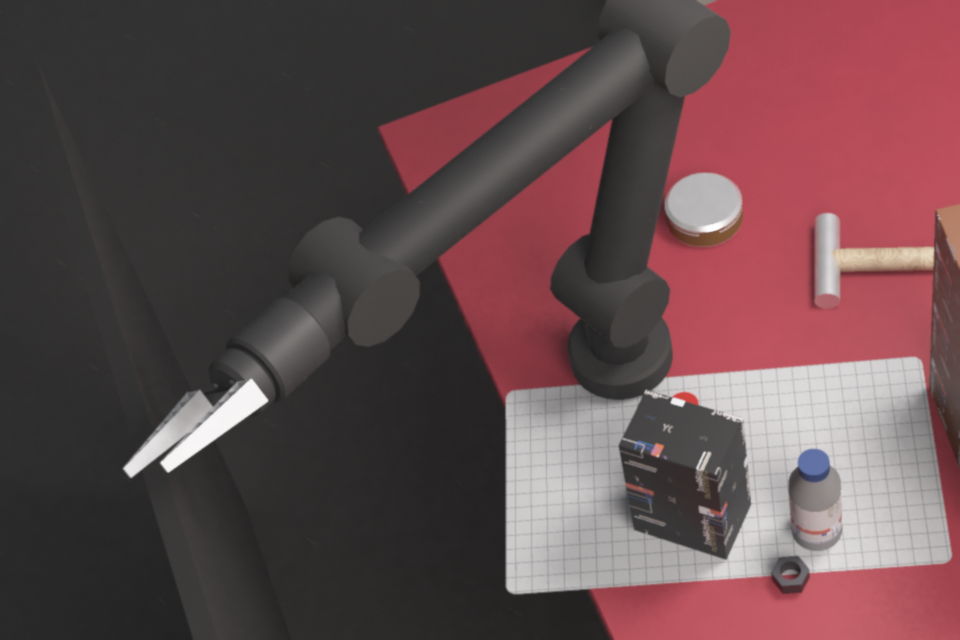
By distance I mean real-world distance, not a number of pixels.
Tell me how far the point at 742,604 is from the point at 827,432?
21.6cm

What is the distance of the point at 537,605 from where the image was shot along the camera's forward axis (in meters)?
2.741

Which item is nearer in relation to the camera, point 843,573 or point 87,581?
point 843,573

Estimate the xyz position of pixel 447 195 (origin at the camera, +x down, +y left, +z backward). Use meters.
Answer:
(-0.113, 0.029, -1.830)

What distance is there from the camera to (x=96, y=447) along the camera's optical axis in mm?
3017

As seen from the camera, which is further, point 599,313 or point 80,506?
point 80,506

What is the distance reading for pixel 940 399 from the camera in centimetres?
203.3

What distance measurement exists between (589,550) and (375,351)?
1.068 meters

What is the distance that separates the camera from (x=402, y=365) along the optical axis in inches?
118.89

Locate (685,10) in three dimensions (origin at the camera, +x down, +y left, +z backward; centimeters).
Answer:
(-28.0, -18.6, -182.8)

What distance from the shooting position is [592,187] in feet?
7.587

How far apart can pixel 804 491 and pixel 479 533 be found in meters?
0.969

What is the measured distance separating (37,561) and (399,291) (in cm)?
127.3

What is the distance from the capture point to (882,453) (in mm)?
2041

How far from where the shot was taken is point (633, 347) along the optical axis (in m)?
2.097

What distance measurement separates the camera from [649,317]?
2.056 m

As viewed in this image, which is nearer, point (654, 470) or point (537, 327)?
point (654, 470)
